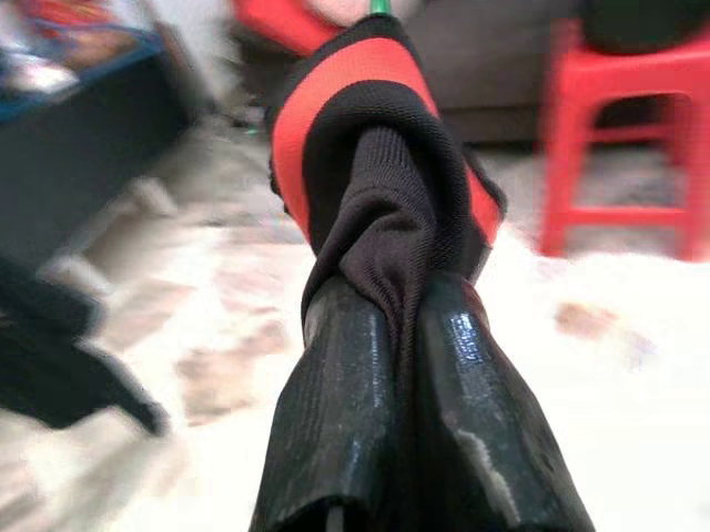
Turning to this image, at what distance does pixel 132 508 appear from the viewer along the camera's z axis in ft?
2.847

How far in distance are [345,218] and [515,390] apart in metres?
0.043

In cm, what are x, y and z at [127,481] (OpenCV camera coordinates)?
(-47.1, 44.0, 91.0)

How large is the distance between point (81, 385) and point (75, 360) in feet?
0.165

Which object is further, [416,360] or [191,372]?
[191,372]

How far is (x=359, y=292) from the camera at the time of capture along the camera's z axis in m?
0.071

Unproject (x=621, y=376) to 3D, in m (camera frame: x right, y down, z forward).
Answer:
(0.500, 0.207, 0.839)

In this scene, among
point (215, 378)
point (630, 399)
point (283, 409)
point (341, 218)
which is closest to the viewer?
point (283, 409)

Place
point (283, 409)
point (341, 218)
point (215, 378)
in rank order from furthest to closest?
point (215, 378) → point (341, 218) → point (283, 409)

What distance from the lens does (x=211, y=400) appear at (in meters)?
1.001

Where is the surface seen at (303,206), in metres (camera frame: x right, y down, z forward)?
(-0.015, -0.017, 0.128)

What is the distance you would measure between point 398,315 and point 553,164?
3.251 feet

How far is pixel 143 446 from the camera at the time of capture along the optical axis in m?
0.961

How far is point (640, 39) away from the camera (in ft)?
2.684

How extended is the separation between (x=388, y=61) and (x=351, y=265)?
6.1cm

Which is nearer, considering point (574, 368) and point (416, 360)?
point (416, 360)

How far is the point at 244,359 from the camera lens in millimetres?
1058

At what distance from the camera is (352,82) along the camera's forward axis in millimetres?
102

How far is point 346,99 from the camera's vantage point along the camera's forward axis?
0.099 m

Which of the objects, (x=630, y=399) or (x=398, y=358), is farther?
(x=630, y=399)

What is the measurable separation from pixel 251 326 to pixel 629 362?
0.837m

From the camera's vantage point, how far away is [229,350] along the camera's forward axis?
108.9 cm

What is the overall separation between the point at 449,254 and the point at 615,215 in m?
1.004
